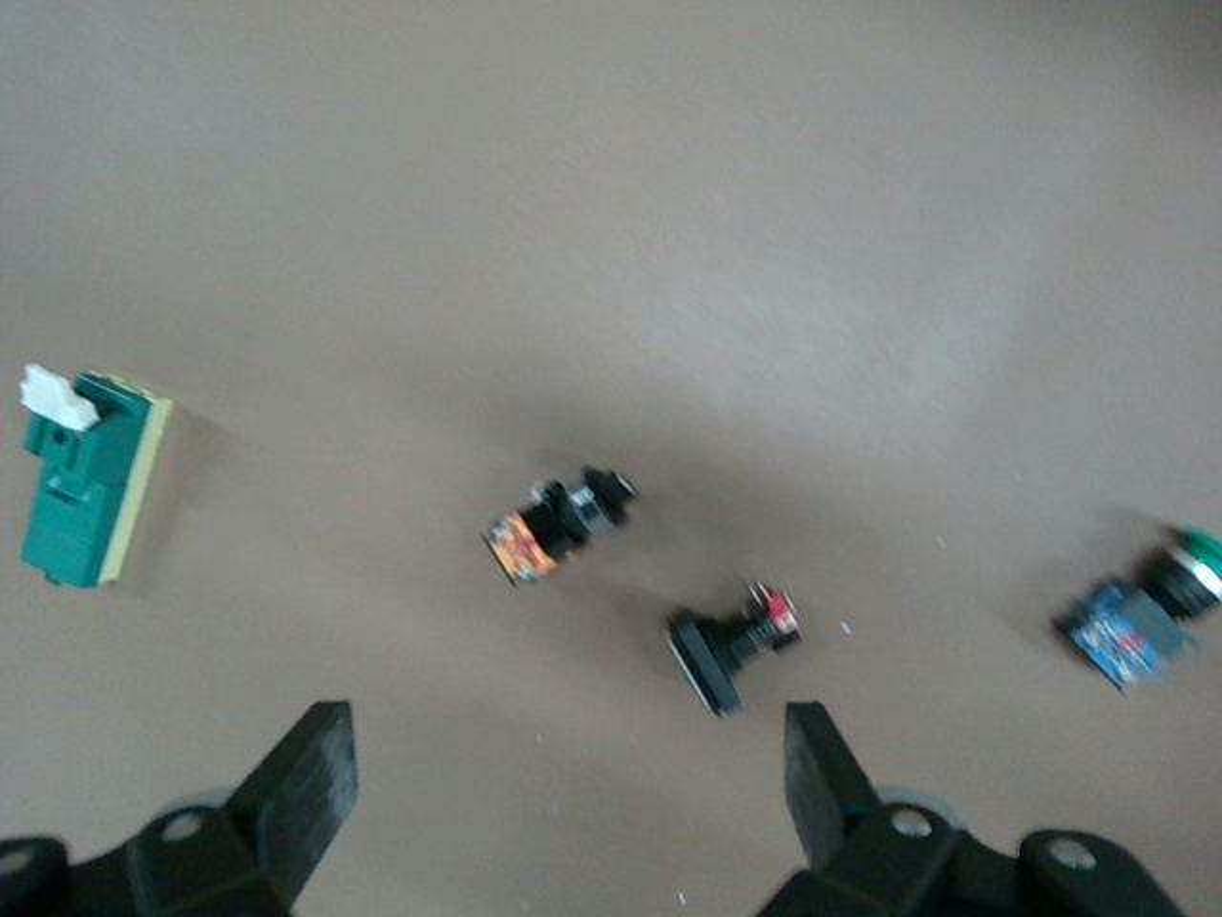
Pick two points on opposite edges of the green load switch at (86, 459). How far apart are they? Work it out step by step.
Physical size ~ 12.6 cm
Edge pixels: (50, 581), (111, 376)
Apparent size = sqrt((111 - 50)**2 + (581 - 376)**2) = 214 px
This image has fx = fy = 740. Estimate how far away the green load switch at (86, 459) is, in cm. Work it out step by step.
Depth = focal length * physical size / apparent size = 740 * 12.6 / 214 = 43.6 cm
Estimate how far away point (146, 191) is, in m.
0.424
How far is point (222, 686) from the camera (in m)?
0.450
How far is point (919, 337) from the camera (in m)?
0.368
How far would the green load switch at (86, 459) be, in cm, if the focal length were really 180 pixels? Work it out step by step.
Depth = focal length * physical size / apparent size = 180 * 12.6 / 214 = 10.6 cm
